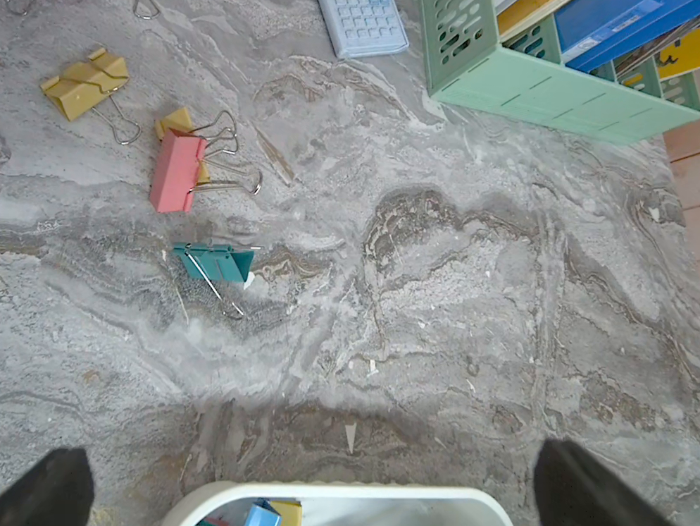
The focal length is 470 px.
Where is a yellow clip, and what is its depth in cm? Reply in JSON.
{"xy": [92, 78], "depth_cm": 30.8}
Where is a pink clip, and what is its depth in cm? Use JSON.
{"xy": [181, 149], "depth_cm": 30.9}
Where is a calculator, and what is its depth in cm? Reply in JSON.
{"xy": [359, 10], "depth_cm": 43.3}
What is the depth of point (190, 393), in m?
0.309
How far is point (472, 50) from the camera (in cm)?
42.3
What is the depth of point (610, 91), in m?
0.468
